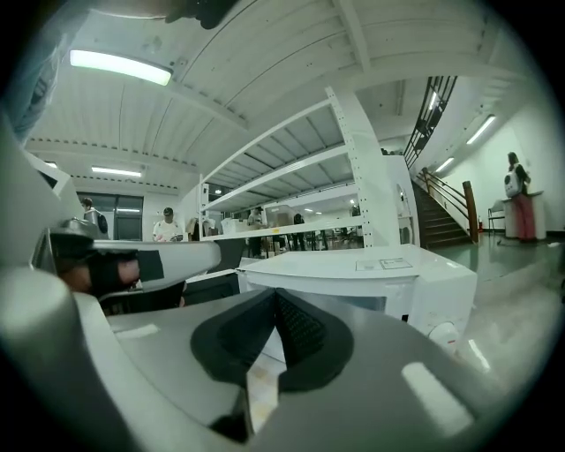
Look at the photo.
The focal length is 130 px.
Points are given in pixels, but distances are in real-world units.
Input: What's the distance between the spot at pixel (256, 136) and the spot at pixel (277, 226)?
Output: approximately 164 centimeters
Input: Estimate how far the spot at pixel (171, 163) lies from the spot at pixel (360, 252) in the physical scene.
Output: approximately 376 centimeters
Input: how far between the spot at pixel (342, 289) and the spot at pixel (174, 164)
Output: approximately 377 centimeters
